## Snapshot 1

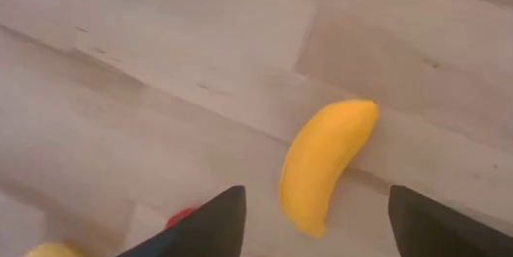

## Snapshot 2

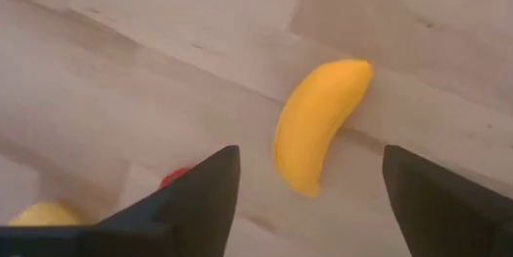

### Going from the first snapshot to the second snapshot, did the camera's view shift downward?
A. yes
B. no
A

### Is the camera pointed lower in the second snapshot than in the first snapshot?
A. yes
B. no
A

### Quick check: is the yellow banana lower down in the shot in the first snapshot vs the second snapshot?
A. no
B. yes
B

